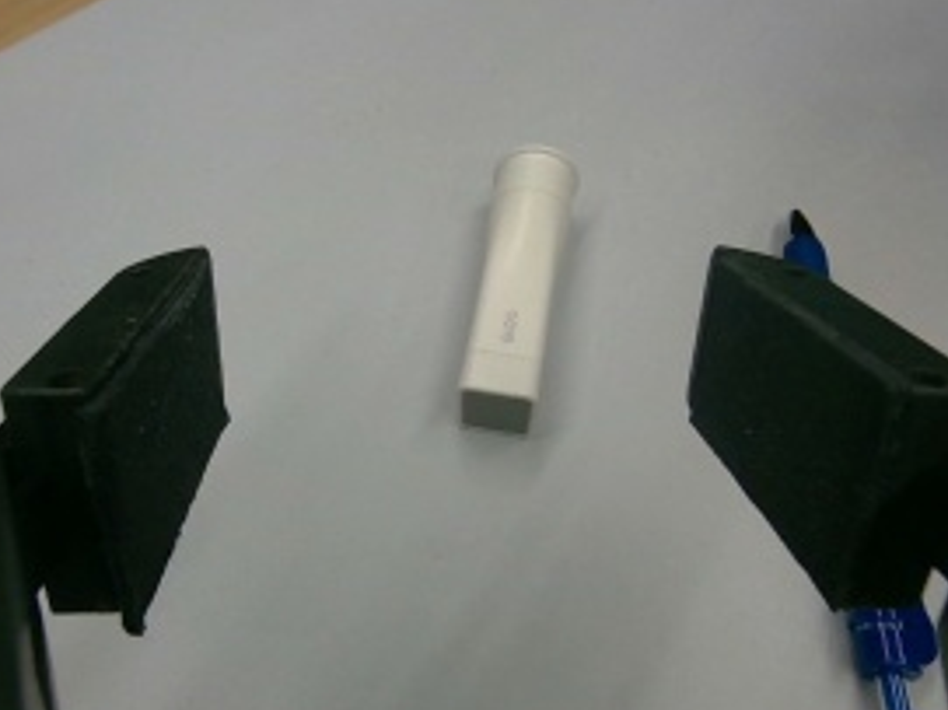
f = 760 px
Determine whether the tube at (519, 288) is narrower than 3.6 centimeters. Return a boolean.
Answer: True
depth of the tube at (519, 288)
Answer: Roughly 20.2 centimeters from the viewpoint.
